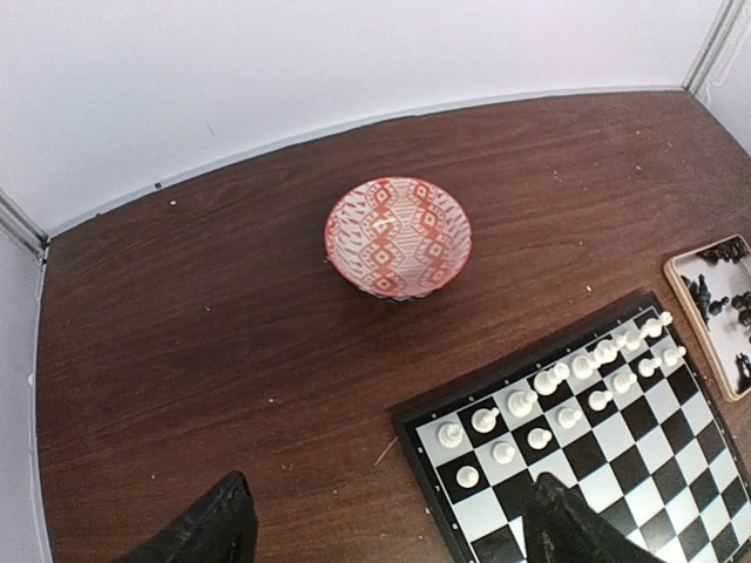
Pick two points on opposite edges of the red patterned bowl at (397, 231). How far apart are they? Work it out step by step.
Real size ≈ 11.7 cm
Edge pixels: (325, 238), (469, 238)
Apparent size = 469 - 325 = 144 px
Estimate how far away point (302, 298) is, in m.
0.351
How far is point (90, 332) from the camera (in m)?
0.338
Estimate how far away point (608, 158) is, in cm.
43.7
